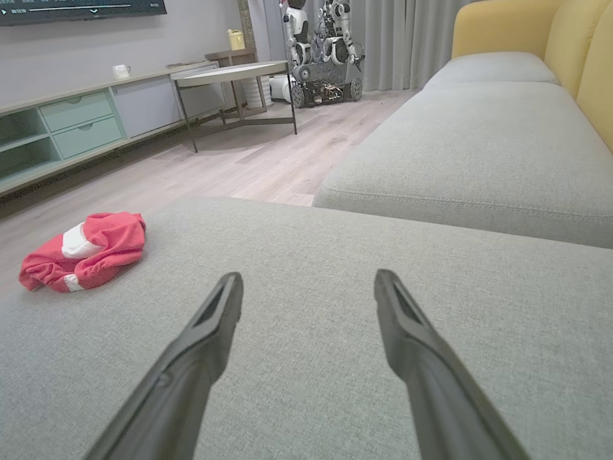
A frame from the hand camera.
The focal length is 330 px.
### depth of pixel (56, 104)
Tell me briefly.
In this image, the depth of pixel (56, 104) is roughly 182.5 cm.

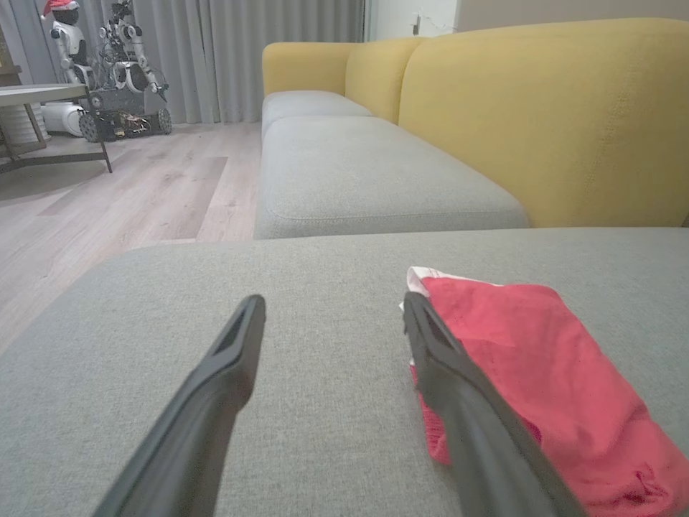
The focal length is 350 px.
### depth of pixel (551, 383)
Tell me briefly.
In this image, the depth of pixel (551, 383) is roughly 21.4 cm.

